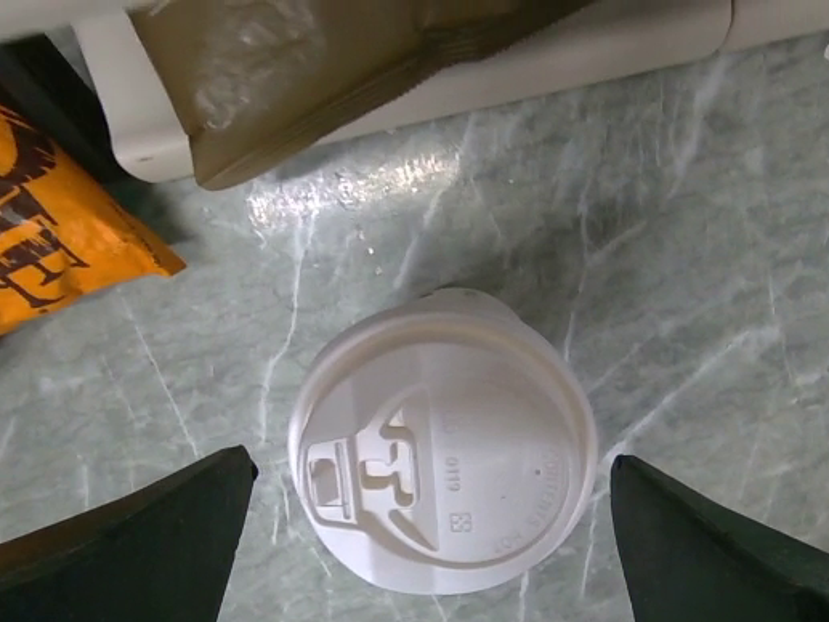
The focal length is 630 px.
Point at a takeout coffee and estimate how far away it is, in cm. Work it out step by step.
Location: (456, 425)
Opposite edges: (306, 515), (575, 380)
Size in pixels = sqrt((575 - 306)**2 + (515 - 380)**2) = 301 px
True size ~ 8.4 cm
Depth = focal length * true size / size in pixels = 630 * 8.4 / 301 = 17.6 cm
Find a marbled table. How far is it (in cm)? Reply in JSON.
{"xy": [712, 241], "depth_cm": 26.3}
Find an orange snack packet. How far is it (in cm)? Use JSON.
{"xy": [23, 273], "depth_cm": 23.8}
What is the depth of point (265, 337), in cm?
28.8
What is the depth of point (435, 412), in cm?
16.9
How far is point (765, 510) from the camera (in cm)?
30.4
